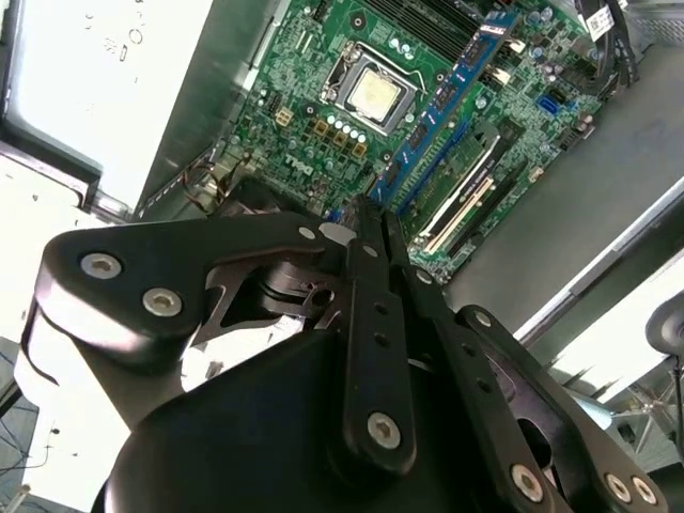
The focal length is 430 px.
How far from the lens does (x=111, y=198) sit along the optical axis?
0.24m

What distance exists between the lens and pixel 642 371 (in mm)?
481

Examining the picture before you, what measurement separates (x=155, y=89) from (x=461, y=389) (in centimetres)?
20.3

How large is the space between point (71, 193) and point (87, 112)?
0.147ft

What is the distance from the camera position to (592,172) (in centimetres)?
29.4

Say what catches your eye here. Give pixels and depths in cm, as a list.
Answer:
- green motherboard (311, 48): 32.4 cm
- green stick (467, 172): 29.1 cm

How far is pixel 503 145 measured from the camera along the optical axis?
0.934 ft

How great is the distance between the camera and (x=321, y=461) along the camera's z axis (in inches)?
2.54

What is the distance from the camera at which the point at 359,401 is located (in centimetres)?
6.9

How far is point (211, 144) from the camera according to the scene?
355 millimetres

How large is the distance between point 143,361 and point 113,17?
19.1 centimetres

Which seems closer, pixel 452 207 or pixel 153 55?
pixel 153 55

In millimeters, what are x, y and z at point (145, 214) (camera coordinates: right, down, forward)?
(-123, -24, 267)

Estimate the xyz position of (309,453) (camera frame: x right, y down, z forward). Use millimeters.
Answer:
(-5, 31, 65)

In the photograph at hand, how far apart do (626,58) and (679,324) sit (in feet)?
1.03

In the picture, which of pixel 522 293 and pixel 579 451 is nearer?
pixel 579 451

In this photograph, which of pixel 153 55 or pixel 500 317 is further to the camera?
pixel 500 317

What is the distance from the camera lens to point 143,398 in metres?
0.07
